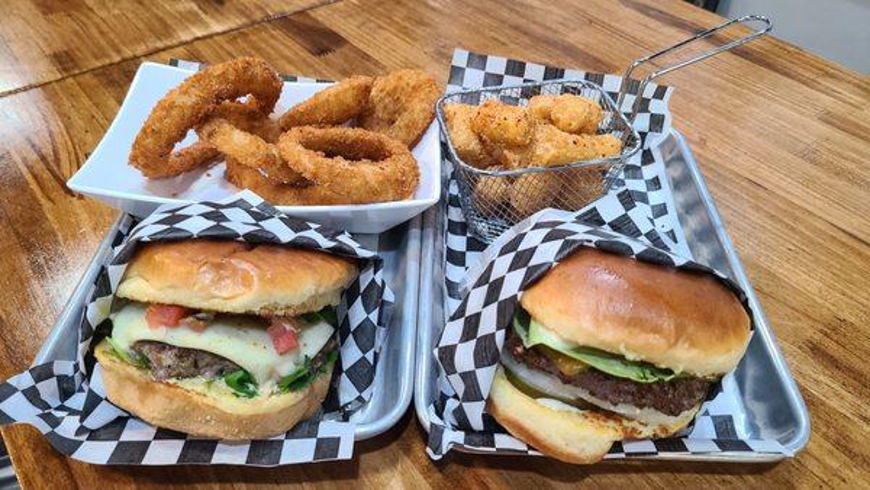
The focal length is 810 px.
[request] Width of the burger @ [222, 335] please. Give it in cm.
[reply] 10 cm
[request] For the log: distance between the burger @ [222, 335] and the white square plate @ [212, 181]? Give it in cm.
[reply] 13 cm
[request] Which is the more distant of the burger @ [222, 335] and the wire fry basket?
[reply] The wire fry basket
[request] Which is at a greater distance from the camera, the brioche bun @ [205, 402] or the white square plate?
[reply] The white square plate
